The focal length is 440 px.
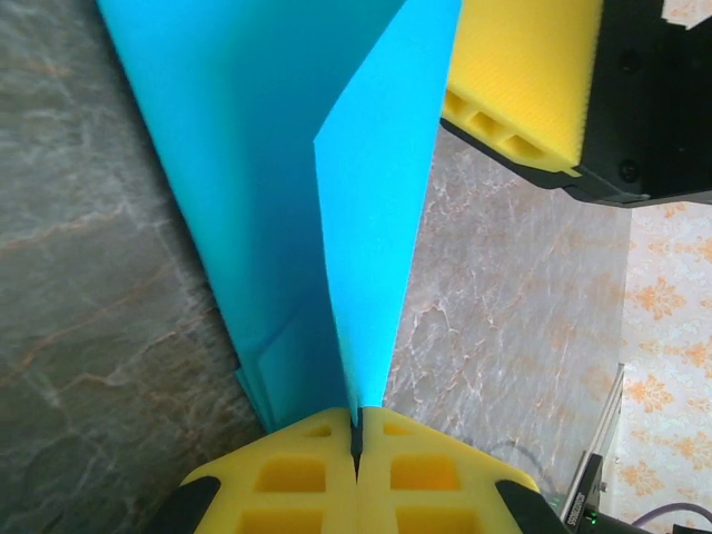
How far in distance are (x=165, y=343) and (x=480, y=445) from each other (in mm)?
160

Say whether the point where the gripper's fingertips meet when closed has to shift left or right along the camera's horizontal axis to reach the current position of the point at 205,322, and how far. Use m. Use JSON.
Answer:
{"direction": "left", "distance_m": 0.026}

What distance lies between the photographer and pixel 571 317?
0.309 metres

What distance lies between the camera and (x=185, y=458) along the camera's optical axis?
0.074 metres

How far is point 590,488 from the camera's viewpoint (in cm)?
42.0

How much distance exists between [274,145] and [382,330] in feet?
0.134

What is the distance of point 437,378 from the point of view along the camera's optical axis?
0.148 meters

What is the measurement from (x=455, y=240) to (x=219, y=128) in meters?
0.100

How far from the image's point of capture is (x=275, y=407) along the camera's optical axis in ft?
0.276

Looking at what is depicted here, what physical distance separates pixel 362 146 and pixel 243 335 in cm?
3.9

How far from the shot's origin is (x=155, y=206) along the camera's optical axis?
0.216 feet

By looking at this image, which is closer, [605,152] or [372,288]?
[372,288]

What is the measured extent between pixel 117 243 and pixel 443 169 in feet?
0.330

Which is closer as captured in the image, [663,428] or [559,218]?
[559,218]

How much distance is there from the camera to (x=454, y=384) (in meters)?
0.159

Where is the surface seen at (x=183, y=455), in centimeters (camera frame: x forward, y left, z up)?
(7.4, 2.8, -3.2)

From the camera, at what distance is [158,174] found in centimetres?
6.6

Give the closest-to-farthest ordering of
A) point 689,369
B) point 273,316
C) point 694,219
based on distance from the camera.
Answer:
point 273,316, point 694,219, point 689,369

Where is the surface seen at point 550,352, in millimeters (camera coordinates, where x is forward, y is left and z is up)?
(269, -123, -52)

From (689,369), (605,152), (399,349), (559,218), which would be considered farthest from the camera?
(689,369)

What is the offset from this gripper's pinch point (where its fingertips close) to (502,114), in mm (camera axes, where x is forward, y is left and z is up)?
(6, -34, 70)

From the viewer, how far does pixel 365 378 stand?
9.0 centimetres

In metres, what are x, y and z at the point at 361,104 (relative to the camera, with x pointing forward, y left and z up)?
(0.062, -0.001, 0.023)

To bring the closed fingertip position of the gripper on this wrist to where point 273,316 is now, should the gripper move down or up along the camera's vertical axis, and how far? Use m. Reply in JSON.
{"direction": "up", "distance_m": 0.026}

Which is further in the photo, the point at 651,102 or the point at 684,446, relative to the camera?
the point at 684,446

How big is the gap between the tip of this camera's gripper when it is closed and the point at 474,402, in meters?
0.099

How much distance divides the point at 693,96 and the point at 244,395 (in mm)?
120
